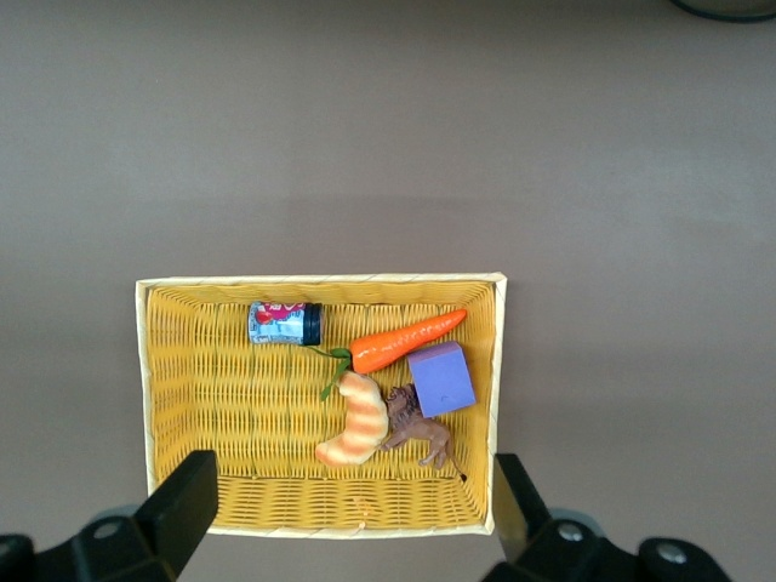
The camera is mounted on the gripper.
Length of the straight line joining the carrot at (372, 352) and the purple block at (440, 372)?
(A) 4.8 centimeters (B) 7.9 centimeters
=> (B)
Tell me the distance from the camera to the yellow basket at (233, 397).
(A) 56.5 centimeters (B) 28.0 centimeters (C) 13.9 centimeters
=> (A)
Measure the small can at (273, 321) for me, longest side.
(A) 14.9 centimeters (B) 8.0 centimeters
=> (B)
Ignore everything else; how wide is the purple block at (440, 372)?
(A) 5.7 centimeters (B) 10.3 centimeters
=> (A)
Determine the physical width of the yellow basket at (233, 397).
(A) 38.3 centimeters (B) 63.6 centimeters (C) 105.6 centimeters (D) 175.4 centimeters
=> (A)
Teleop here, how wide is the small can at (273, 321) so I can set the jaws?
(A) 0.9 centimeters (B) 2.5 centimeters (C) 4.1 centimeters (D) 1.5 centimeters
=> (C)
